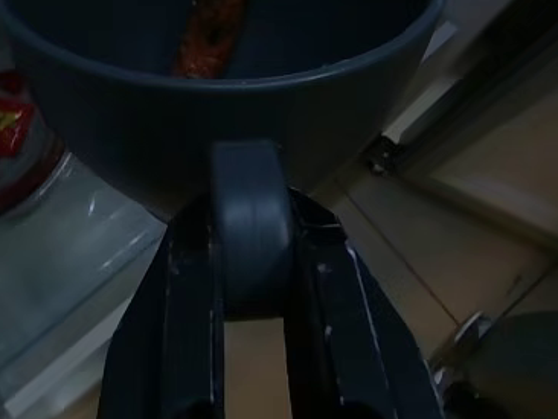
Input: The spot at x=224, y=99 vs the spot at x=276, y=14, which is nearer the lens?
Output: the spot at x=224, y=99
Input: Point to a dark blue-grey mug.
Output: x=211, y=115
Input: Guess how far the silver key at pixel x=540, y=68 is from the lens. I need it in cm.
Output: I can't spot any silver key.
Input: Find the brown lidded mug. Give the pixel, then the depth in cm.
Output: This image doesn't seem to have a brown lidded mug in it.
